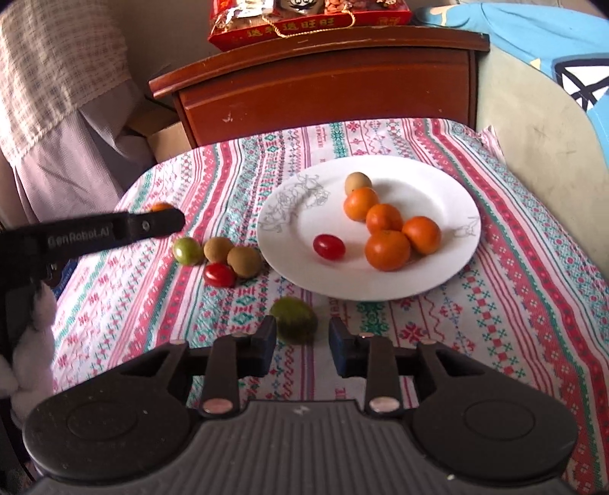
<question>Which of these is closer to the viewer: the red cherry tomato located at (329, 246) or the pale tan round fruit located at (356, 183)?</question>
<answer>the red cherry tomato</answer>
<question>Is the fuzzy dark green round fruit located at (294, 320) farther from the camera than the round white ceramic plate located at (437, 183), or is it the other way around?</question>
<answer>the round white ceramic plate</answer>
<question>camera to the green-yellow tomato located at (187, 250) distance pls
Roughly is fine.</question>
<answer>approx. 25 cm</answer>
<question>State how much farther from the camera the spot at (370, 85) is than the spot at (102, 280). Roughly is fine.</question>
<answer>approx. 6 cm</answer>
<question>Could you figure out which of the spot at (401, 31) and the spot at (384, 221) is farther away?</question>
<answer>the spot at (401, 31)</answer>
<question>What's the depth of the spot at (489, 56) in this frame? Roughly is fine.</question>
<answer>approx. 26 cm</answer>
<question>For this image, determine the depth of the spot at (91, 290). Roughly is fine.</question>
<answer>approx. 27 cm</answer>
